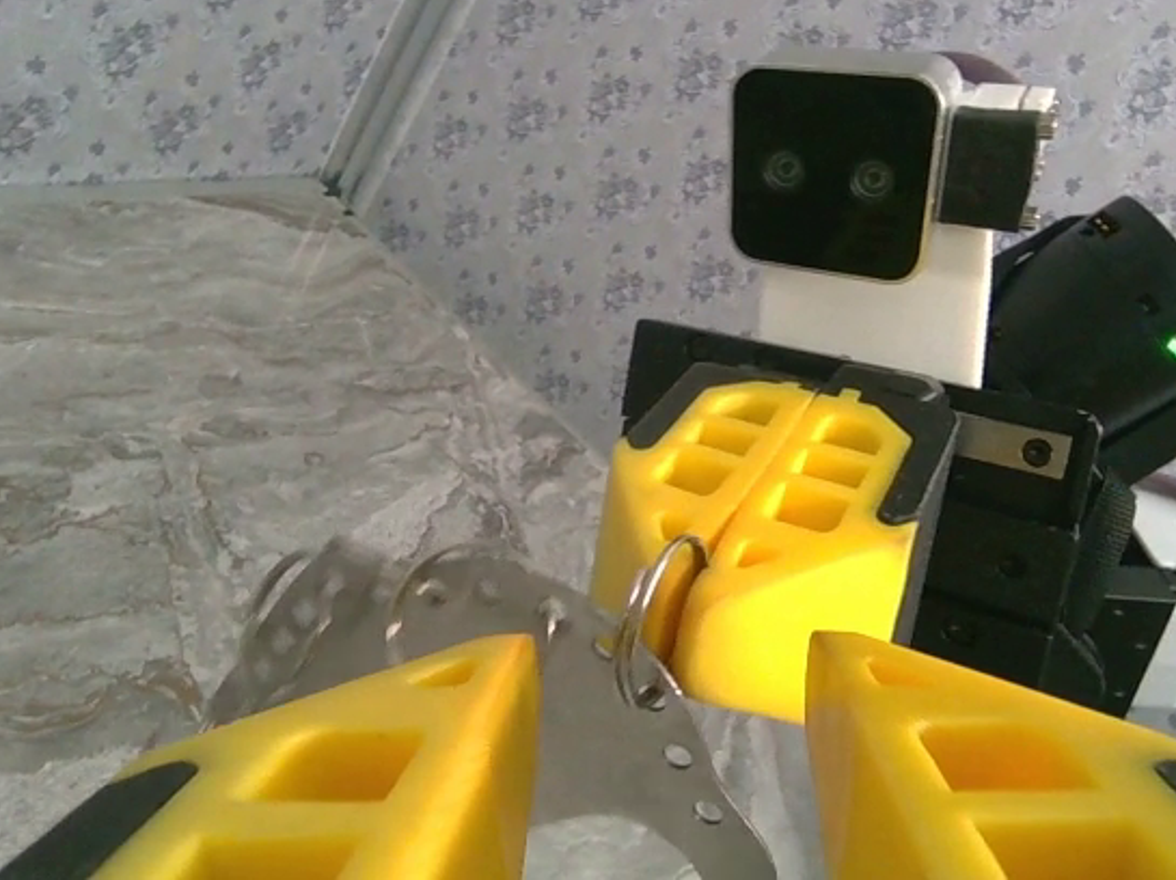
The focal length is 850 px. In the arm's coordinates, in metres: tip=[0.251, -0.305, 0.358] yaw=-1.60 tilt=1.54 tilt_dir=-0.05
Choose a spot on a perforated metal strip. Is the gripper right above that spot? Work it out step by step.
Perforated metal strip: at (572, 656)
Where the gripper would land: below the picture
Offset right in the picture ≈ -0.005 m
Offset up in the picture ≈ 0.013 m
Picture right, in the arm's axes = (cos(yaw), sin(yaw)) = (cos(-1.60), sin(-1.60)) = (-0.029, -1.000)
Picture up, in the arm's axes = (-sin(yaw), cos(yaw)) = (1.000, -0.029)
Move = offset right · picture right + offset up · picture up = -0.005 · (-0.029, -1.000) + 0.013 · (1.000, -0.029) = (0.013, 0.005) m
Target = tip + move = (0.251, -0.305) + (0.013, 0.005) = (0.264, -0.300) m
Length of the move = √(0.013² + 0.005²) = 0.014 m
Lined up (within 0.02 m)? 0.014 < 0.02, so yes
